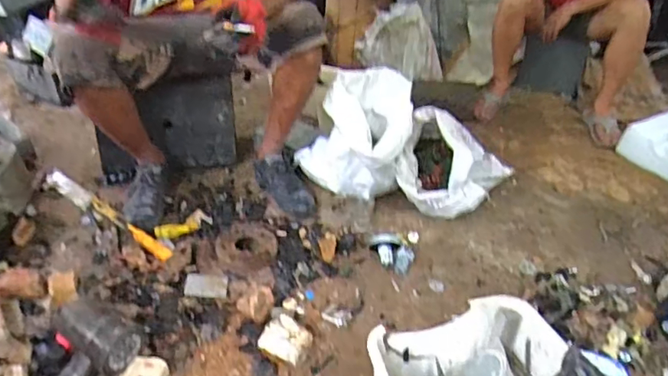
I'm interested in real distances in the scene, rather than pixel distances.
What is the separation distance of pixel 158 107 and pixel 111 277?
511 mm

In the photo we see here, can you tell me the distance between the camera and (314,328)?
3.834 ft

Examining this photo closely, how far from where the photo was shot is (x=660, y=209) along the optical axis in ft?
4.988

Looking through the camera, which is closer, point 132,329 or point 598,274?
point 132,329

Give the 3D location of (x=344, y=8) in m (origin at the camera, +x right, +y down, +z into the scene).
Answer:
(0.044, -0.756, 2.232)

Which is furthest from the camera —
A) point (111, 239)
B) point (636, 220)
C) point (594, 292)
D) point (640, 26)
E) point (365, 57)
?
point (365, 57)

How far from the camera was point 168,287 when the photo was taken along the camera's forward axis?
1216 mm

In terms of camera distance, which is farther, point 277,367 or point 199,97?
point 199,97

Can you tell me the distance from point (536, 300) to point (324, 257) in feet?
1.678

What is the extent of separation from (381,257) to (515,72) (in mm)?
1214

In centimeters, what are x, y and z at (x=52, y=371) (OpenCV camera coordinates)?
(-53.8, 35.1, 101.0)

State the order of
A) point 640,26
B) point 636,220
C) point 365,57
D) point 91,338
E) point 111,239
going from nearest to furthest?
point 91,338 < point 111,239 < point 636,220 < point 640,26 < point 365,57

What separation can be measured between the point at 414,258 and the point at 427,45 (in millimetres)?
1017

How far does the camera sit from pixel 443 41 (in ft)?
7.860

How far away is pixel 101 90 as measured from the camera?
3.843ft

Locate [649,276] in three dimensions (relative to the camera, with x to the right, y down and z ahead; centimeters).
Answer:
(80.8, 22.6, 135.2)

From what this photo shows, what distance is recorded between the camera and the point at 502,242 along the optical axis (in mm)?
1430

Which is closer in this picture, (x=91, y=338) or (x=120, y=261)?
(x=91, y=338)

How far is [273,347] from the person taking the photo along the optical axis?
109.0 cm

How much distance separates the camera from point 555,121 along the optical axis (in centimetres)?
195.0

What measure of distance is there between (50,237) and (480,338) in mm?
1085

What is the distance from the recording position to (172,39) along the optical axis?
1.352 m

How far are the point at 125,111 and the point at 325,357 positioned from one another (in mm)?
733
